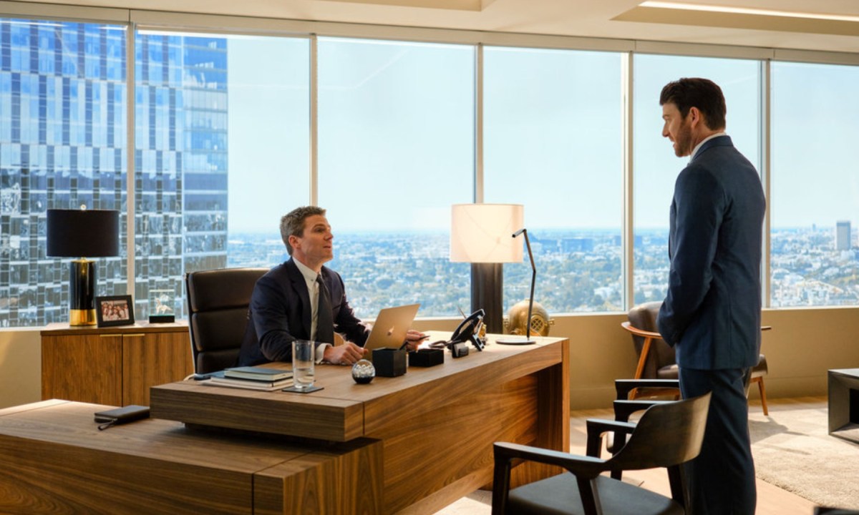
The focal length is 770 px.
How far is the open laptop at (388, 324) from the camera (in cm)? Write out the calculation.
Edges: (365, 348), (419, 304)
Real size across the view ≈ 25.9 cm
Size in pixels = √((419 - 365)² + (348 - 304)²) = 70 px
Depth = focal length × real size / size in pixels = 770 × 25.9 / 70 = 284.9 cm
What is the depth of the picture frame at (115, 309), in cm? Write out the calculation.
Edges: (96, 311), (133, 311)
Real size across the view ≈ 22.7 cm
Size in pixels = 133 - 96 = 37 px
Depth = focal length × real size / size in pixels = 770 × 22.7 / 37 = 472.4 cm
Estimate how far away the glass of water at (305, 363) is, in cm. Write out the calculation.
Edges: (303, 340), (304, 393)
Real size across the view ≈ 16.6 cm
Size in pixels = √((304 - 303)² + (393 - 340)²) = 53 px
Depth = focal length × real size / size in pixels = 770 × 16.6 / 53 = 241.2 cm
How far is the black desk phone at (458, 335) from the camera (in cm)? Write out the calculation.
Edges: (434, 347), (482, 308)
Real size across the view ≈ 26.2 cm
Size in pixels = √((482 - 434)² + (347 - 308)²) = 62 px
Depth = focal length × real size / size in pixels = 770 × 26.2 / 62 = 325.4 cm
